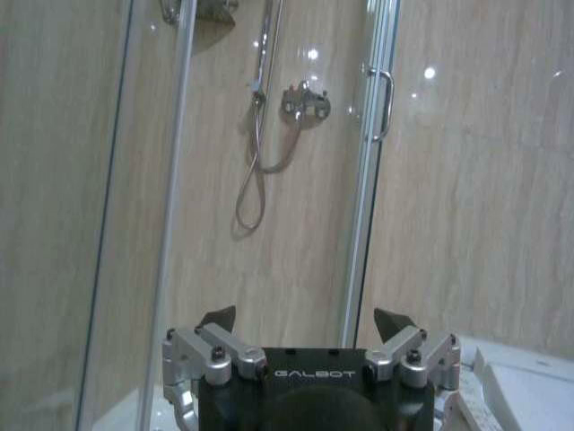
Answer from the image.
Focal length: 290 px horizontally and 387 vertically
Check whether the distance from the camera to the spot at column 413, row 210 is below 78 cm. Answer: no
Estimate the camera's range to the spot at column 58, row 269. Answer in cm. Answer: I'd say 80.4 cm.
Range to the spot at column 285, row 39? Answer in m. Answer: Maybe 1.305 m.
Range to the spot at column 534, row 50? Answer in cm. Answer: The camera is 123.4 cm from the spot at column 534, row 50.
